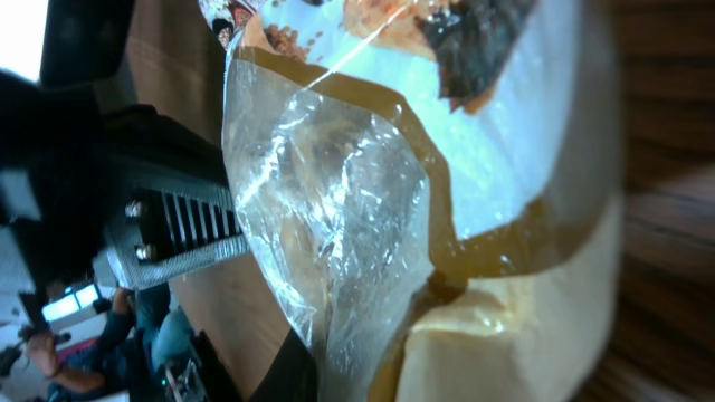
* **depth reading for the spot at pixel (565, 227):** 7.9 centimetres
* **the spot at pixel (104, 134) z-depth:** 13.1 centimetres
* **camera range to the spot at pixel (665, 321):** 6.9 centimetres
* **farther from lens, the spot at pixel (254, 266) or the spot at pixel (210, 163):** The spot at pixel (254, 266)
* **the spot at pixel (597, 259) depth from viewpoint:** 7.6 centimetres
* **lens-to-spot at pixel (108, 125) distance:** 13.6 centimetres
